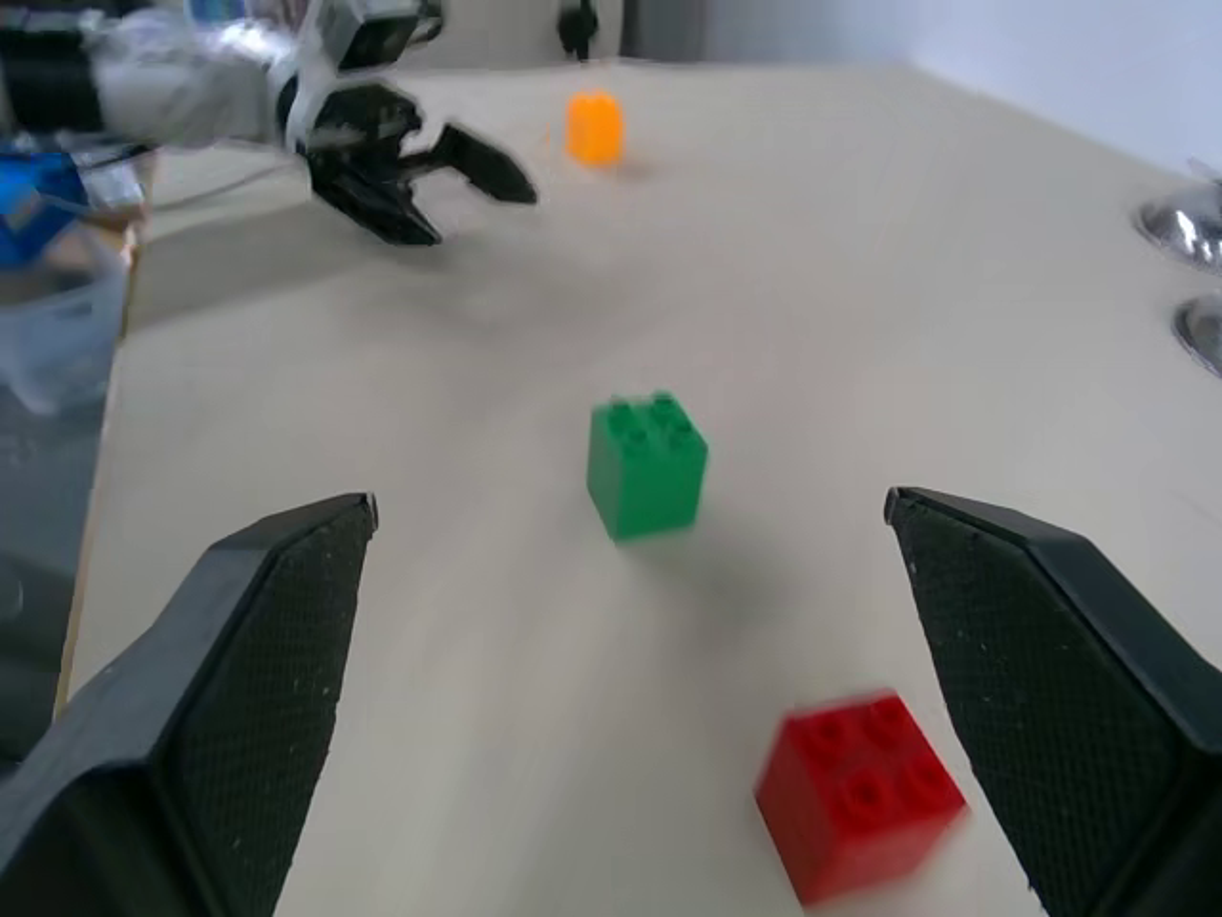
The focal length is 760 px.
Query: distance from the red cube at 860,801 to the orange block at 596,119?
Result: About 49.3 centimeters
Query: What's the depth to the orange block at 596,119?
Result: About 53.8 centimeters
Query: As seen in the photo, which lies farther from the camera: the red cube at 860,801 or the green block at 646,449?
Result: The green block
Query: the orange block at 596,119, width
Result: About 4.0 centimeters
